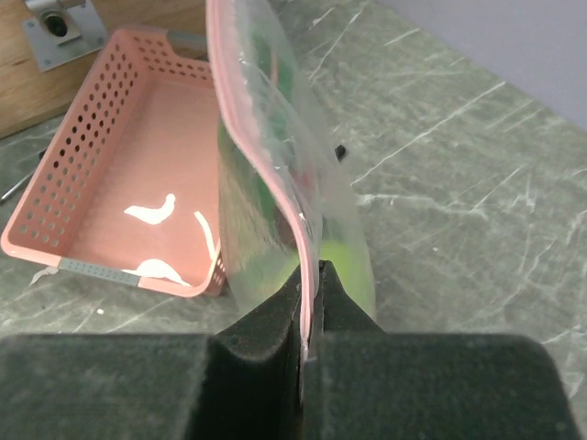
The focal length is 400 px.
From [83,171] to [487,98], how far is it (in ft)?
1.737

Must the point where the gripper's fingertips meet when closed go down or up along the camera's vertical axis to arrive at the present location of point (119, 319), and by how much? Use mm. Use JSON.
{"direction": "down", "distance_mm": 92}

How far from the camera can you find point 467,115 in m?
0.523

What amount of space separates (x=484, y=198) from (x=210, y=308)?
0.357m

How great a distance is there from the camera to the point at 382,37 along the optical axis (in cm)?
57.7

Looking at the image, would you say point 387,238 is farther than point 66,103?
No

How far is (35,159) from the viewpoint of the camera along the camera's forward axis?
53.6cm

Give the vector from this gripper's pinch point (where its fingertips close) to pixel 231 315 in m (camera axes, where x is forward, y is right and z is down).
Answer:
(0.303, -0.077, 0.089)

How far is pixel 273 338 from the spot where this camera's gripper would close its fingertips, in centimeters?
7.4

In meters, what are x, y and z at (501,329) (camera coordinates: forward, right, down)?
(0.426, 0.234, 0.124)

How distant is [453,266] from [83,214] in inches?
17.56

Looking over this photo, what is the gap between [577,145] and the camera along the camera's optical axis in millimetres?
498

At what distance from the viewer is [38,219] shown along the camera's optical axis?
0.441 meters

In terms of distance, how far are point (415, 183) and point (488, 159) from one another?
0.106 m

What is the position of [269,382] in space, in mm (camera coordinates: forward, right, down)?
(47, -3, 19)

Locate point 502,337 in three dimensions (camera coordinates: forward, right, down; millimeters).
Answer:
(32, 18, 10)

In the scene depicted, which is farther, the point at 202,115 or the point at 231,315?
the point at 202,115

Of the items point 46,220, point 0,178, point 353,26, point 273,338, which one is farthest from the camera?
point 353,26

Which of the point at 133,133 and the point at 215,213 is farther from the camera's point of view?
the point at 133,133

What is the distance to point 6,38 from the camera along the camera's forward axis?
592mm

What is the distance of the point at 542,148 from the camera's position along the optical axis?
19.65 inches

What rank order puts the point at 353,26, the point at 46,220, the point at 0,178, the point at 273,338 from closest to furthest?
the point at 273,338 < the point at 46,220 < the point at 0,178 < the point at 353,26

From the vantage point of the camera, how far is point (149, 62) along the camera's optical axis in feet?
1.768

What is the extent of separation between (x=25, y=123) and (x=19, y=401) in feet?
2.042

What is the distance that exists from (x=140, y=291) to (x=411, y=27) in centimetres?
52.0

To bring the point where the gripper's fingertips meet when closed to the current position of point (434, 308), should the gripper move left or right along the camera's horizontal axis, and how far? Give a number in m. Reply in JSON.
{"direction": "right", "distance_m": 0.152}

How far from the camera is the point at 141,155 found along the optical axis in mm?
527
